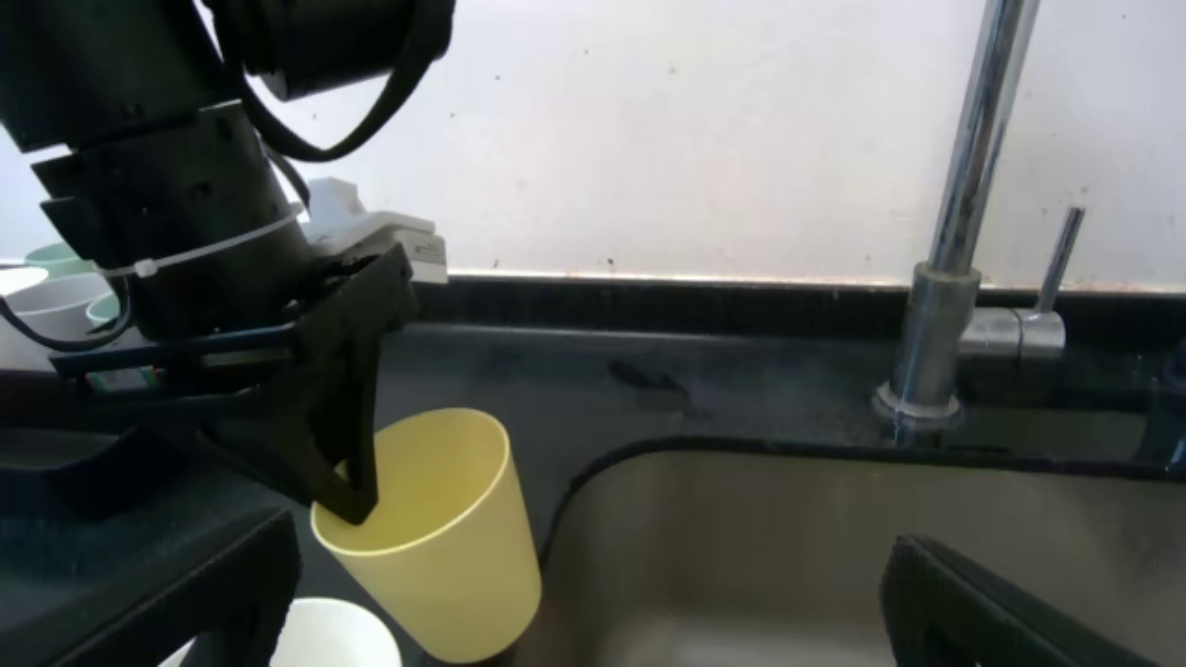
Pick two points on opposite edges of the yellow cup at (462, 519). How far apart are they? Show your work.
Real size ≈ 7.0 cm
Edge pixels: (378, 602), (514, 470)
Apparent size = sqrt((514 - 378)^2 + (602 - 470)^2) = 190 px
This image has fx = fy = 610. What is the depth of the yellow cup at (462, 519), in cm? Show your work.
Depth = focal length * real size / apparent size = 610 * 7.0 / 190 = 22.5 cm
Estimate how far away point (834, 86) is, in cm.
42.0
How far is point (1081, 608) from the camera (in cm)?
27.6
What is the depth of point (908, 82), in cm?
41.1
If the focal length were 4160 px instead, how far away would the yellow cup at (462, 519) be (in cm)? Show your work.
Depth = focal length * real size / apparent size = 4160 * 7.0 / 190 = 153.3 cm
